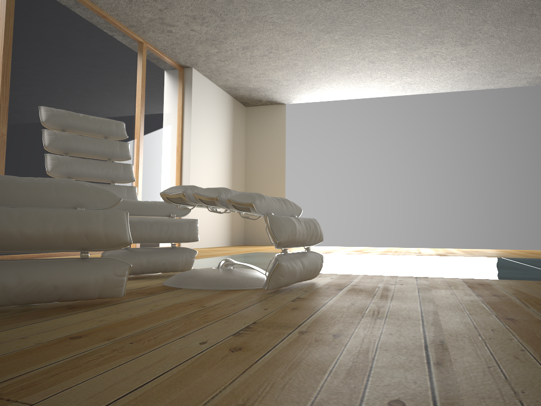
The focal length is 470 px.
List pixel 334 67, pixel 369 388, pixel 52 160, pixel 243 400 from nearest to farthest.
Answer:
pixel 243 400
pixel 369 388
pixel 52 160
pixel 334 67

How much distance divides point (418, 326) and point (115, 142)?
2380 mm

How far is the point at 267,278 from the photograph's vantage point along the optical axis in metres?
1.77

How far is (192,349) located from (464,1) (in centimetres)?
462

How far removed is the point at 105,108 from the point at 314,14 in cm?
234

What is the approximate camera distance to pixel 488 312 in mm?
1393

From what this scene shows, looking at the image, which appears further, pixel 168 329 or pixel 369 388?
pixel 168 329

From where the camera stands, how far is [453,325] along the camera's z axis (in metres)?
1.19

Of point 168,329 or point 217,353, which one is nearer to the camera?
point 217,353

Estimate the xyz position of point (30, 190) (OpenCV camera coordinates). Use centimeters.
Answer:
(-75, 1, 147)

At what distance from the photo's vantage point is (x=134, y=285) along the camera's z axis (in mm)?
2015

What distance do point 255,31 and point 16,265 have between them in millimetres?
4383

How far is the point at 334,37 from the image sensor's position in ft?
17.6

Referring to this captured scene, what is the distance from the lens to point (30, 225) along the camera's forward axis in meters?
1.35

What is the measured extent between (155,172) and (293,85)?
8.70ft

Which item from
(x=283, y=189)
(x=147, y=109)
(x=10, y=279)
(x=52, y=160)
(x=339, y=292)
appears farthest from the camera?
(x=283, y=189)

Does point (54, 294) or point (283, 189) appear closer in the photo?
point (54, 294)

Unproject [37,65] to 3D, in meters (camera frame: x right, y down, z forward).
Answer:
(-1.95, -1.03, 3.93)

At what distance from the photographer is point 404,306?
1.49 m

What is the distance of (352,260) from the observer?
3.94m

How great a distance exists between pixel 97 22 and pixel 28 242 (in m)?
3.94

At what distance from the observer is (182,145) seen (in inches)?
248

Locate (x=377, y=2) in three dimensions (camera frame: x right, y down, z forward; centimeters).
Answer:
(104, -180, 453)
